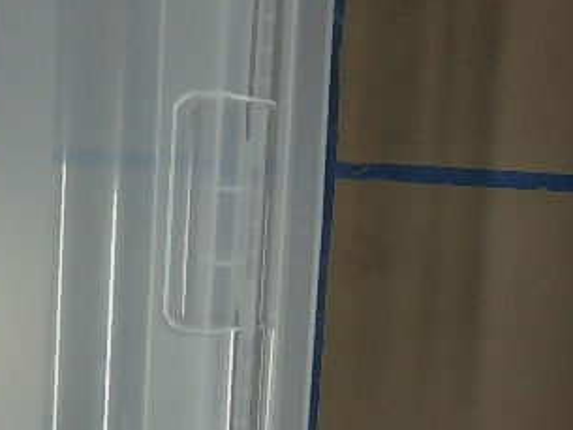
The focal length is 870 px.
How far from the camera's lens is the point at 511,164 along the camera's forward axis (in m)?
0.490

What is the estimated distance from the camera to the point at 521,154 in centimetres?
48.9

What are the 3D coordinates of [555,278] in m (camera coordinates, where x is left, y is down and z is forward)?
(-0.150, 0.036, 0.496)

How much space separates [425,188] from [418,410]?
4.96 inches

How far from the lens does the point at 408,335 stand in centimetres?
49.5

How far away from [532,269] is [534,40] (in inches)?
4.98

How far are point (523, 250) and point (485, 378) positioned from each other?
75 millimetres

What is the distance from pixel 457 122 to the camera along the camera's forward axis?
1.595ft

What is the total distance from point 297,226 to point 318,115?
1.60 inches

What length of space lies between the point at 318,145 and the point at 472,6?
0.681ft

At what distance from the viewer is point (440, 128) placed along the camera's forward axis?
0.486m

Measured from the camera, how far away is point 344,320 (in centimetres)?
49.3

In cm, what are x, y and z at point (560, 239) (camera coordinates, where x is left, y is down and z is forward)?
(-15.3, 1.4, 49.5)

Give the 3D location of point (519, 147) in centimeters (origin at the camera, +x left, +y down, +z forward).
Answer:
(-12.8, -3.7, 48.9)

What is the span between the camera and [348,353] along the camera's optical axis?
0.494 meters

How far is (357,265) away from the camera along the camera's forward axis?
49.0cm

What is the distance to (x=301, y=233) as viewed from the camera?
318 mm
